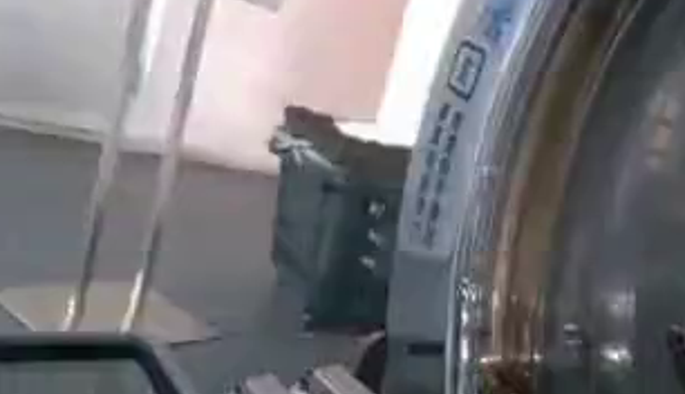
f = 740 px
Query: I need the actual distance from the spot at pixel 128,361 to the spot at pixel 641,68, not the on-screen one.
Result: about 71.6 centimeters
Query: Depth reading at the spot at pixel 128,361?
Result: about 88.0 centimeters
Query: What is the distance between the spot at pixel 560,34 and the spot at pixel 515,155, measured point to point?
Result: about 5.4 centimeters
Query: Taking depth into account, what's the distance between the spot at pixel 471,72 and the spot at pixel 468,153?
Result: about 3.5 centimeters
